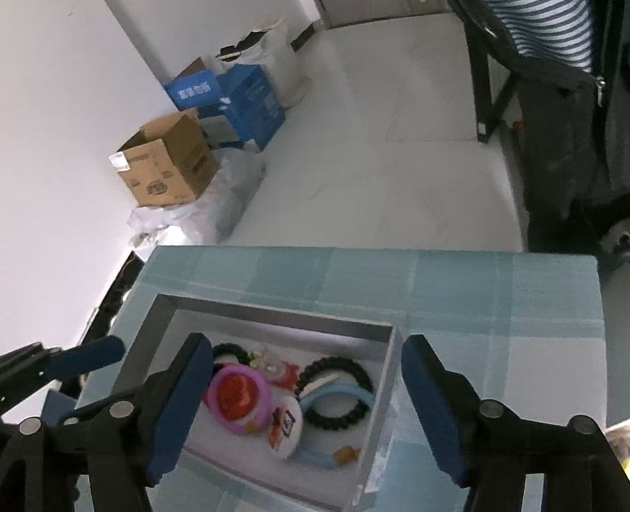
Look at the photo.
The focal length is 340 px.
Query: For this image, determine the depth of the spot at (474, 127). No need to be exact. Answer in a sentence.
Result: The distance between the lens and the spot at (474, 127) is 94 centimeters.
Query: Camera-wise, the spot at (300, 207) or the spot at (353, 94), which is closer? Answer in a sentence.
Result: Between the spot at (300, 207) and the spot at (353, 94), the lens is nearest to the spot at (300, 207).
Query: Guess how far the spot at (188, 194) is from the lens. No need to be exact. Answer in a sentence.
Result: Relative to the camera, the spot at (188, 194) sits at a depth of 95 centimeters.
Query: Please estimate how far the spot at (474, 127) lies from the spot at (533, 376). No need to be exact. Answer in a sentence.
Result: Taking depth into account, the spot at (474, 127) and the spot at (533, 376) are 98 centimeters apart.
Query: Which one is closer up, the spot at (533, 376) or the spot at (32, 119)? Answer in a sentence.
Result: In this photo, of the spot at (533, 376) and the spot at (32, 119), the one closer to the camera is the spot at (533, 376).
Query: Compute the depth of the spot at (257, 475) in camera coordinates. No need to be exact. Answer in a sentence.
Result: The range from the camera to the spot at (257, 475) is 19 centimeters.
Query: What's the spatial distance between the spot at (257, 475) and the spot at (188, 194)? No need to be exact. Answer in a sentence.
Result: The distance separating the spot at (257, 475) and the spot at (188, 194) is roughly 89 centimeters.
